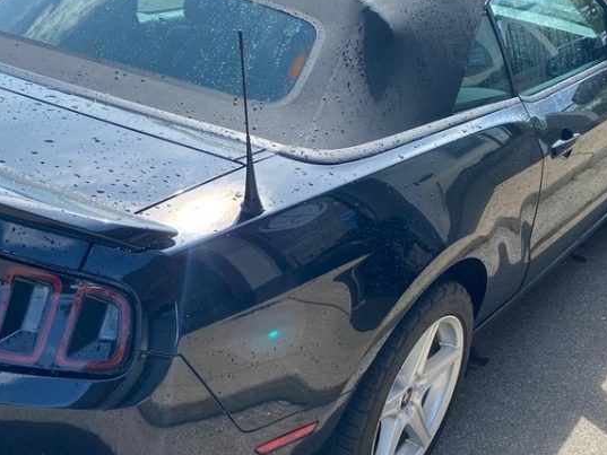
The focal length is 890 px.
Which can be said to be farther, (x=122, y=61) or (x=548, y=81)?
(x=548, y=81)

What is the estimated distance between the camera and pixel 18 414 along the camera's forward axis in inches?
70.6

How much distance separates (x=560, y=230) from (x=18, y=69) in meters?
2.13

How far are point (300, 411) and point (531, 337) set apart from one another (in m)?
1.99

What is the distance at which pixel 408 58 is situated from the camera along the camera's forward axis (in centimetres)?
271

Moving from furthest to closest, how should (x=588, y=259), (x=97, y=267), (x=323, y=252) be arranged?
(x=588, y=259)
(x=323, y=252)
(x=97, y=267)

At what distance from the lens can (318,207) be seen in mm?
2185

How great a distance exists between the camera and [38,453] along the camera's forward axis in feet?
5.98

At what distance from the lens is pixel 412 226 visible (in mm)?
2464

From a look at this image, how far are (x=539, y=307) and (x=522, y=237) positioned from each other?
1106mm

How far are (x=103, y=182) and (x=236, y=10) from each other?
948 millimetres

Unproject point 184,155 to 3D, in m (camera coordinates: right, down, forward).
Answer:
(-0.30, -0.18, 2.27)

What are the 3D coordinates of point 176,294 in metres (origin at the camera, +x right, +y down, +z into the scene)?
(-0.26, 0.14, 1.83)

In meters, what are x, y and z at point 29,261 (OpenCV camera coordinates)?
(-0.56, 0.07, 1.79)

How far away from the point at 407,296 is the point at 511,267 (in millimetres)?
842

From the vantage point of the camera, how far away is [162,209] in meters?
1.98

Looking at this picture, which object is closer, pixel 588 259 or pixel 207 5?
pixel 207 5

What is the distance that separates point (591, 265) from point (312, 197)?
286 cm

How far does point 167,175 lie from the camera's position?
2.14 meters

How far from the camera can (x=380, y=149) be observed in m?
2.48

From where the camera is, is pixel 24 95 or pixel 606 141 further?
pixel 606 141

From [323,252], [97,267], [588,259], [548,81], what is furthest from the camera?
[588,259]

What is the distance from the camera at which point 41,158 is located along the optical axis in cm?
213
